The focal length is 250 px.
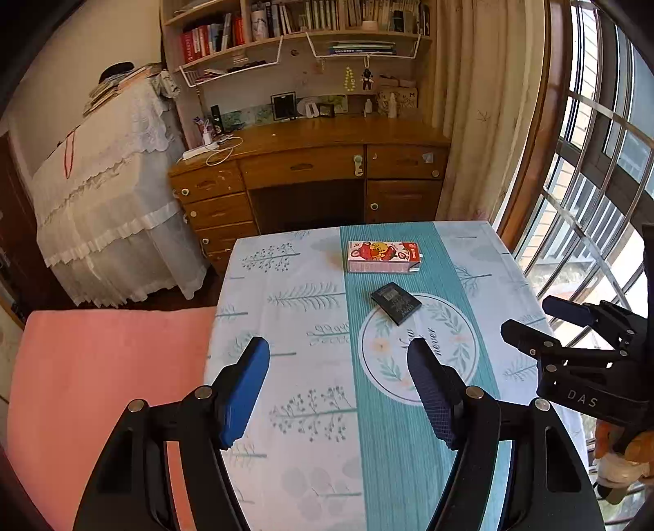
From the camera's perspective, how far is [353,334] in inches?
16.26

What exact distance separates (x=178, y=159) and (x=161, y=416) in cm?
135.4

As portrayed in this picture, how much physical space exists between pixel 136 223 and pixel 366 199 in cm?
111.1

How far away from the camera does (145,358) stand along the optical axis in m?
0.520

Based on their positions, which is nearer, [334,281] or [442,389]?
[442,389]

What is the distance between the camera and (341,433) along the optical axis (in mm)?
311

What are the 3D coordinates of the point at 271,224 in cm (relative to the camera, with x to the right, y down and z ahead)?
(-31.4, -25.9, 116.0)

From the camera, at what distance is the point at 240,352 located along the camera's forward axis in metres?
0.401

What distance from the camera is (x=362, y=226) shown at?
588mm

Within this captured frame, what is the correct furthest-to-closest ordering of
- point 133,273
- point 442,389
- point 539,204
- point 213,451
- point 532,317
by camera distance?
point 133,273 → point 539,204 → point 532,317 → point 442,389 → point 213,451

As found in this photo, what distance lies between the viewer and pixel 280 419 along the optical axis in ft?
1.076

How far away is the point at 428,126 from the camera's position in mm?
963

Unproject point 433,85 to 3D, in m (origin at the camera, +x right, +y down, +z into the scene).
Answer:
(0.434, -0.865, 0.824)

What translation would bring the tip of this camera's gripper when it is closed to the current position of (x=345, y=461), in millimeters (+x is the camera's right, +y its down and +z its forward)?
(12, 219, 154)

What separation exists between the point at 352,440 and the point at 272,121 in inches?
56.16

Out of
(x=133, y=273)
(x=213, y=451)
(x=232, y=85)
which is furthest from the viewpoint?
(x=133, y=273)

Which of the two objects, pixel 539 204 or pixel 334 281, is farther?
pixel 539 204

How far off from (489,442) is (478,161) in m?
0.875

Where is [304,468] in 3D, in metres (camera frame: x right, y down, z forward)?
(-0.046, 0.267, 0.279)

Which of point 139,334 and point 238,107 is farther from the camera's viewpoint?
point 238,107

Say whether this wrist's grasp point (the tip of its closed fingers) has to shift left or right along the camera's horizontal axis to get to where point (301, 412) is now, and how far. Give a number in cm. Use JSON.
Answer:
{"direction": "left", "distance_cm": 5.2}

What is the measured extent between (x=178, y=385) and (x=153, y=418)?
1.842 feet

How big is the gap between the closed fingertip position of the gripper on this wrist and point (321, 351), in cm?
28.0

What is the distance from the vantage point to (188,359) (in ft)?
1.716

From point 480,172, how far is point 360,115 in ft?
2.334

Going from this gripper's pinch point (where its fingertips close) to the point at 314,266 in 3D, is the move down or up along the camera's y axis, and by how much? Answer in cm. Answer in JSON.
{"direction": "up", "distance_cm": 6.0}

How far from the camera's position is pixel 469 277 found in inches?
18.64
